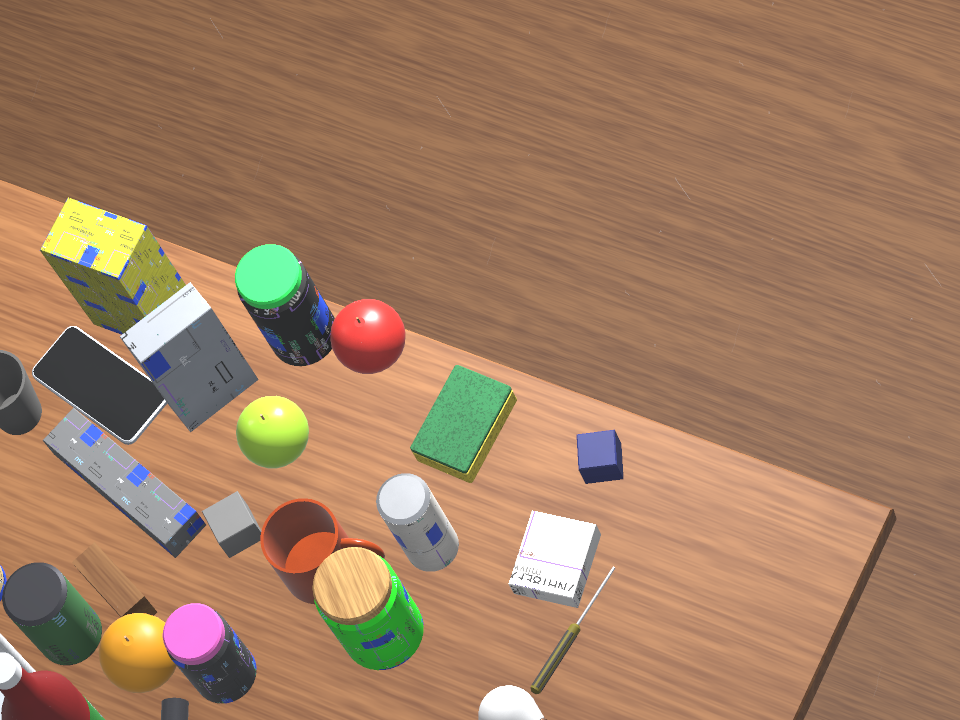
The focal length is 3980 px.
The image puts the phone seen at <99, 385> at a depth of 13.3 ft.
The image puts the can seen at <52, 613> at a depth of 12.6 ft.
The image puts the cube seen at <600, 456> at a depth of 12.7 ft.
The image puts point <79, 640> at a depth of 12.8 ft.
